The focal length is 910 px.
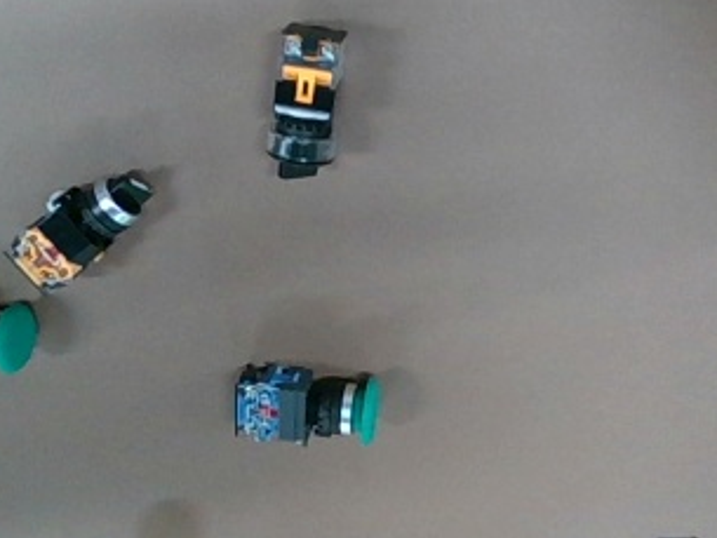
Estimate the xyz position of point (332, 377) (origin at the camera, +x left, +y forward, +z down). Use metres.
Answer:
(0.014, 0.535, 0.062)

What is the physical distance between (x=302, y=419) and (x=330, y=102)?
0.18 metres

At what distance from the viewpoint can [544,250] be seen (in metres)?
0.49

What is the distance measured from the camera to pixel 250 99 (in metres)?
0.48

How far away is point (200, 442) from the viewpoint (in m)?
0.56

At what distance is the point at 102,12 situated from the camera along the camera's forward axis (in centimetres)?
47.2

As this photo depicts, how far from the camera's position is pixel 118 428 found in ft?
1.84

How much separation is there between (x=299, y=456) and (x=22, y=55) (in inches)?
10.78

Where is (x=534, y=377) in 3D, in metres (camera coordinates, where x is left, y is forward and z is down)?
(-0.103, 0.524, 0.062)

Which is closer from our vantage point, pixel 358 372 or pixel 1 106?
pixel 1 106

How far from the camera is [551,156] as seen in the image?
475 millimetres

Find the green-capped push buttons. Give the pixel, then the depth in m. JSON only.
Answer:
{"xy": [304, 402], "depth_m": 0.512}

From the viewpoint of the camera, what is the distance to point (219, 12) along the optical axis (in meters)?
0.47

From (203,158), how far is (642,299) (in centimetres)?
25.4

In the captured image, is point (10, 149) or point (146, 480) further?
point (146, 480)

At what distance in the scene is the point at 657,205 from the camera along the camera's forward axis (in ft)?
1.57

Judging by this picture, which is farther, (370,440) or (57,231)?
(370,440)

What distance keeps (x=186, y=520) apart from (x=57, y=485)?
0.08 meters
